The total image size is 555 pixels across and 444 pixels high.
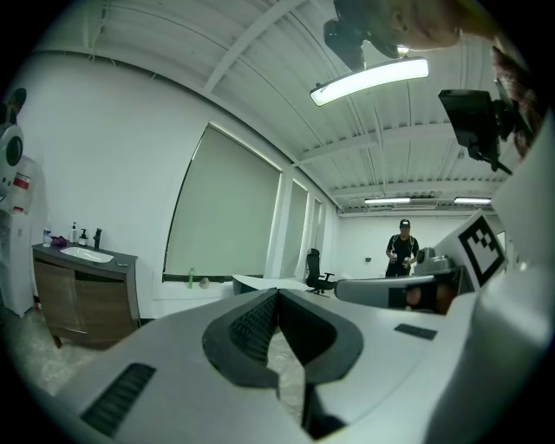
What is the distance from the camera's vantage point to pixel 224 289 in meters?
1.541

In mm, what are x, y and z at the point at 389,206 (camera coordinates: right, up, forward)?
(3649, 527, 3404)

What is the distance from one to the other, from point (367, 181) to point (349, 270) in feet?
10.080

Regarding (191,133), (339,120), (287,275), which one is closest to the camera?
(191,133)

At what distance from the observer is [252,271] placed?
208.8 centimetres

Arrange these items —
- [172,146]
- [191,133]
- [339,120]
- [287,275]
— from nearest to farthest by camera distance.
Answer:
[172,146], [191,133], [339,120], [287,275]

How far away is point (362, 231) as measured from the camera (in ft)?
13.632

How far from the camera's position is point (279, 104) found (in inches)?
57.13

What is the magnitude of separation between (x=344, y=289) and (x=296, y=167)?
2937mm

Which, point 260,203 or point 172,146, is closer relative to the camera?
point 172,146

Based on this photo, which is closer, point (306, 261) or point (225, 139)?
point (225, 139)

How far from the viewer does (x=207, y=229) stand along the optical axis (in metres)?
1.576

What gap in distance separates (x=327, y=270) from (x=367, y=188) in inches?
107.69

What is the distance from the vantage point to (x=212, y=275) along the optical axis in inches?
63.18

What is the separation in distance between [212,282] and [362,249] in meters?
4.581

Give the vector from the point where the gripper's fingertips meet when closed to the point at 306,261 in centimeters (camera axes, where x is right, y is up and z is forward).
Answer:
(69.7, -83.0, 279.7)

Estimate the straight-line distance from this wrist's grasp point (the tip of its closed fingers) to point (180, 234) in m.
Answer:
1.666

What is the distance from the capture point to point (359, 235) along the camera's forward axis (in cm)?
421.1

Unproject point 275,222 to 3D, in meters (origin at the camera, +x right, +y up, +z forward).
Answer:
(-0.012, 0.014, 2.416)

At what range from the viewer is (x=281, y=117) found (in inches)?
66.09

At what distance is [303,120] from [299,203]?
1767mm

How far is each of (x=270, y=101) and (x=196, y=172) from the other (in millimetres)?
1396

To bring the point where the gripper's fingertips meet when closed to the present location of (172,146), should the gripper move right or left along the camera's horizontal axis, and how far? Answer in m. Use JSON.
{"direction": "left", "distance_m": 1.126}

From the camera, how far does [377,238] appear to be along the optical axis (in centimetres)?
377.6

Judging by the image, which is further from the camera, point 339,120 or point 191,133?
point 339,120

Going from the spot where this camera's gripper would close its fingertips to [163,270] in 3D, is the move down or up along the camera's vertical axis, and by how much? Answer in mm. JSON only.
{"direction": "down", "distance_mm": 478}

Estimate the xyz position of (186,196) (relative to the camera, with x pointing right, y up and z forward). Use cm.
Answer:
(-107.8, 32.3, 137.6)
